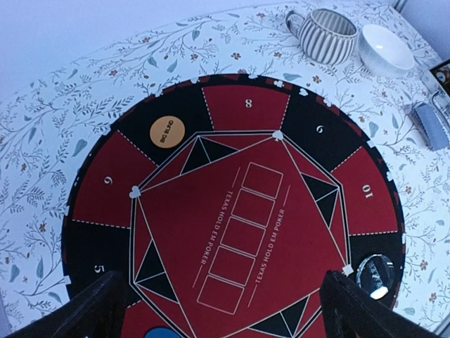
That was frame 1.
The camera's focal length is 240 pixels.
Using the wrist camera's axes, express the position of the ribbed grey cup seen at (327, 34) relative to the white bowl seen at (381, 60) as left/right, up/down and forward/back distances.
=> 4.2 in left, then 1.0 in up, then 0.2 in back
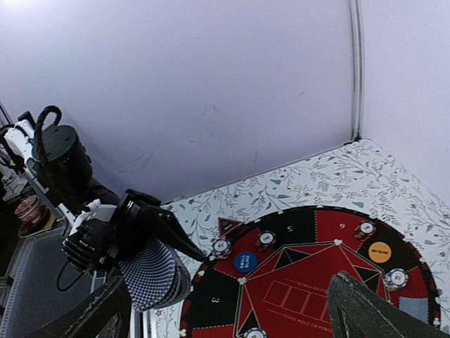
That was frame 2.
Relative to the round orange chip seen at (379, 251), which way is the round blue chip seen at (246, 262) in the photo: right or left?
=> left
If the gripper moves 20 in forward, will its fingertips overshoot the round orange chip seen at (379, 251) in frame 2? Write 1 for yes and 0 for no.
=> 1
